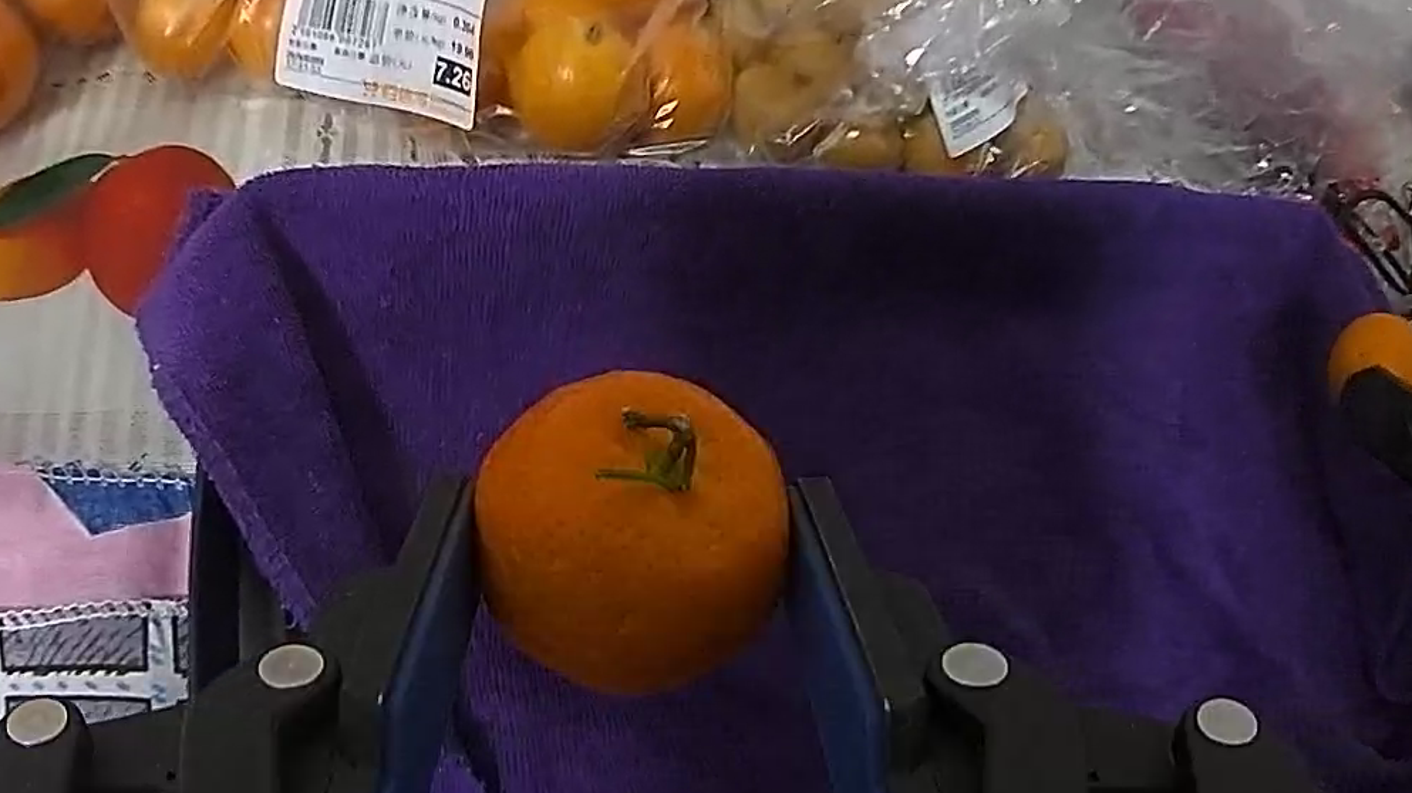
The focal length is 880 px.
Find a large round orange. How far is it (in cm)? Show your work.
Location: (632, 506)
Endpoints: (477, 543), (786, 522)
Span in the image = sqrt((786 - 477)**2 + (543 - 522)**2) = 310 px
Actual span ~ 3.7 cm
Depth = focal length * actual span / span in the image = 880 * 3.7 / 310 = 10.5 cm
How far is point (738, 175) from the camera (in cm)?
18.4
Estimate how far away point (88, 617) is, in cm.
14.0
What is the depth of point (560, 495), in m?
0.098
